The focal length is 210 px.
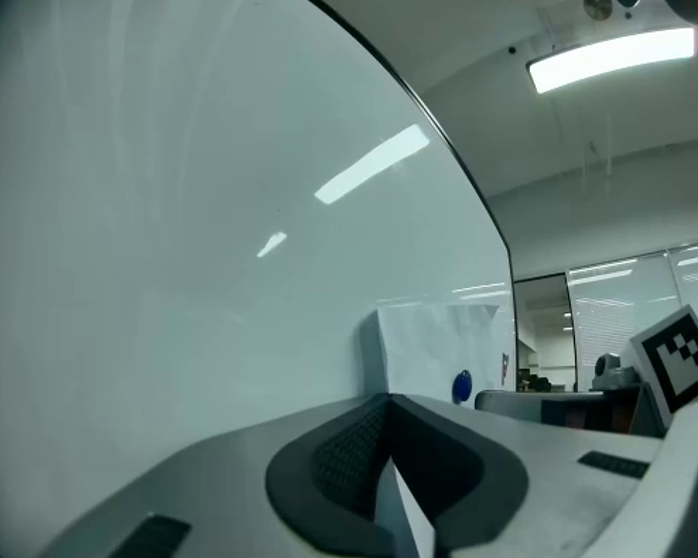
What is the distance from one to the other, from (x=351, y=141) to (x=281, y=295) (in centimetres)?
10.8

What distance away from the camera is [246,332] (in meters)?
0.072

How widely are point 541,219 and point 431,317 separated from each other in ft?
9.414

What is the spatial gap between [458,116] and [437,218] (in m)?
2.223

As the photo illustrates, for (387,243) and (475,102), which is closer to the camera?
(387,243)

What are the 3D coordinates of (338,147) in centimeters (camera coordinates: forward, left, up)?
(11.9, 0.9, 7.9)

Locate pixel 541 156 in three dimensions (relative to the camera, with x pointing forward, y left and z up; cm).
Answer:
(156.8, -201.2, 141.1)

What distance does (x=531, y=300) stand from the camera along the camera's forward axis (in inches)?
79.05

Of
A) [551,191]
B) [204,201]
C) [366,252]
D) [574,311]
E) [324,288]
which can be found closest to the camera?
[204,201]

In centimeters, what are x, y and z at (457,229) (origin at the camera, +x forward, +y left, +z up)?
(22.3, -12.3, 5.9)

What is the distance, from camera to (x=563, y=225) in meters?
1.637

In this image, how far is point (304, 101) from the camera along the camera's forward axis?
4.23 inches

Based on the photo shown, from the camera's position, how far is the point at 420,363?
127mm

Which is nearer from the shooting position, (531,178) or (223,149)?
(223,149)

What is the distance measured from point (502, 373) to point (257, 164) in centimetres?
40.1

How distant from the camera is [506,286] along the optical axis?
1.264ft

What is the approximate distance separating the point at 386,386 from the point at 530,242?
9.134 feet

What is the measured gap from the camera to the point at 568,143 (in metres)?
1.278

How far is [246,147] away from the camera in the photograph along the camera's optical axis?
83 millimetres

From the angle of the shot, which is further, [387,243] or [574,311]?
[574,311]

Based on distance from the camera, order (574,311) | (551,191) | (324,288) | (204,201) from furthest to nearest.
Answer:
(551,191), (574,311), (324,288), (204,201)

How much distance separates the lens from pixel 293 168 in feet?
0.317

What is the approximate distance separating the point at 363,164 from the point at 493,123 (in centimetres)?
239.0
